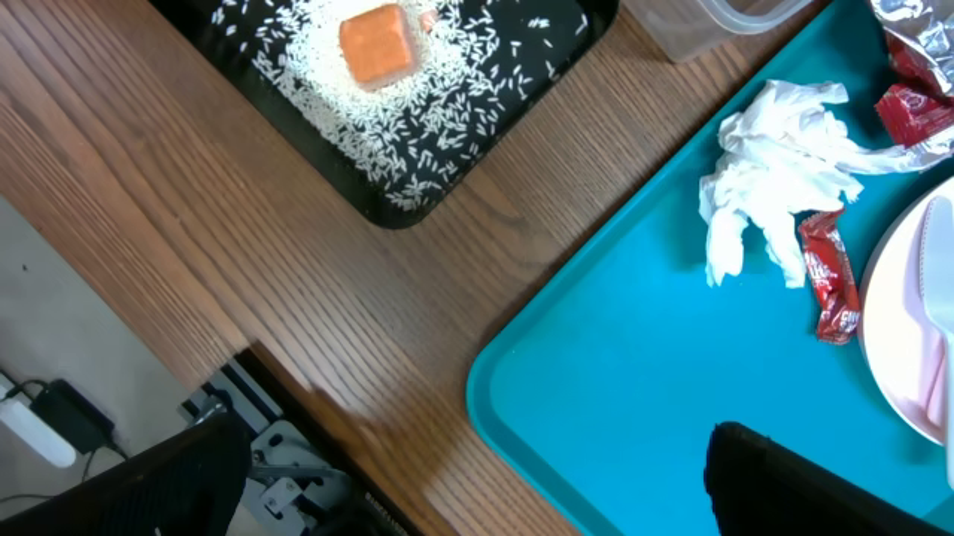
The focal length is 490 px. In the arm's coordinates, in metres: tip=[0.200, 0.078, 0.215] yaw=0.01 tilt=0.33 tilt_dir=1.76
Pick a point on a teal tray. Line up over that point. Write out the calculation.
Teal tray: at (641, 356)
Spot straight below the gripper: (497, 275)
Error right in the image ≈ 0.094 m
Error up in the image ≈ -0.051 m
Image right, in the arm's axes = (cos(yaw), sin(yaw)) = (cos(0.01), sin(0.01)) = (1.000, 0.010)
Image up, in the arm's axes = (-sin(yaw), cos(yaw)) = (-0.010, 1.000)
Move = error right × image right + error up × image up = 0.094 × (1.000, 0.010) + (-0.051) × (-0.010, 1.000) = (0.095, -0.050) m
Goal = tip + move = (0.200, 0.078) + (0.095, -0.050) = (0.295, 0.028) m
Distance to move = √(0.095² + (-0.050)²) = 0.107 m
Lined up before the move (within 0.02 m)? 0.107 ≥ 0.02, so no
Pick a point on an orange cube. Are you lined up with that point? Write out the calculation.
Orange cube: at (376, 37)
Spot straight below the gripper: (497, 275)
Error right in the image ≈ -0.070 m
Error up in the image ≈ 0.139 m
Image right, in the arm's axes = (cos(yaw), sin(yaw)) = (cos(0.01), sin(0.01)) = (1.000, 0.010)
Image up, in the arm's axes = (-sin(yaw), cos(yaw)) = (-0.010, 1.000)
Move = error right × image right + error up × image up = -0.070 × (1.000, 0.010) + 0.139 × (-0.010, 1.000) = (-0.071, 0.138) m
Goal = tip + move = (0.200, 0.078) + (-0.071, 0.138) = (0.129, 0.216) m
Distance to move = √((-0.071)² + 0.138²) = 0.155 m
Lined up (within 0.02 m)? 0.155 ≥ 0.02, so no
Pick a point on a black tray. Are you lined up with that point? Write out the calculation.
Black tray: at (330, 157)
Spot straight below the gripper: (497, 275)
Error right in the image ≈ -0.108 m
Error up in the image ≈ 0.075 m
Image right, in the arm's axes = (cos(yaw), sin(yaw)) = (cos(0.01), sin(0.01)) = (1.000, 0.010)
Image up, in the arm's axes = (-sin(yaw), cos(yaw)) = (-0.010, 1.000)
Move = error right × image right + error up × image up = -0.108 × (1.000, 0.010) + 0.075 × (-0.010, 1.000) = (-0.109, 0.074) m
Goal = tip + move = (0.200, 0.078) + (-0.109, 0.074) = (0.091, 0.152) m
Distance to move = √((-0.109)² + 0.074²) = 0.132 m
Lined up (within 0.02 m)? 0.132 ≥ 0.02, so no
